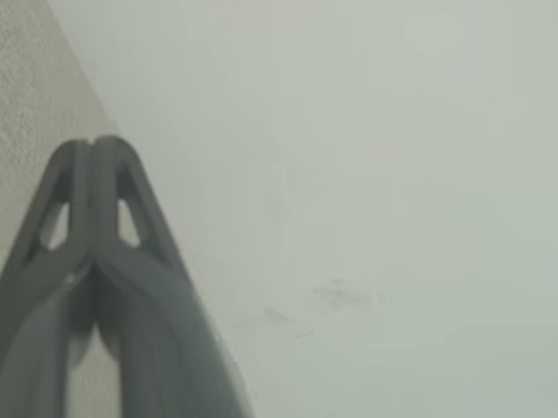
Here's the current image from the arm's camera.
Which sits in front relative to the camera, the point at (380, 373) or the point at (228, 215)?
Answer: Going with the point at (228, 215).
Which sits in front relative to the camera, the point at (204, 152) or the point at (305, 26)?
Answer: Going with the point at (305, 26).
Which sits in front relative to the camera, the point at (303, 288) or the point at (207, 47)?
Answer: Going with the point at (207, 47).
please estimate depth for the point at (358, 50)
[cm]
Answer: Around 69.5 cm.
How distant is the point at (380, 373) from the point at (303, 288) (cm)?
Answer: Looks like 24.3 cm.
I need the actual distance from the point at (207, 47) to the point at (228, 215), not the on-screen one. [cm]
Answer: approx 24.9 cm
